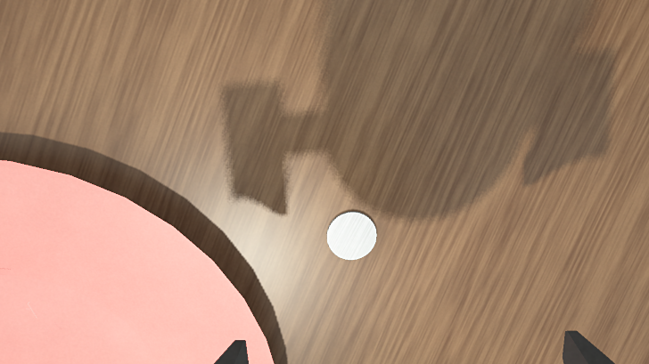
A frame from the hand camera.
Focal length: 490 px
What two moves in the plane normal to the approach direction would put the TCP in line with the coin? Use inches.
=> 0.8 in to the left; 0.0 in up
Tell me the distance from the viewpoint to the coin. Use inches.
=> 8.7 in
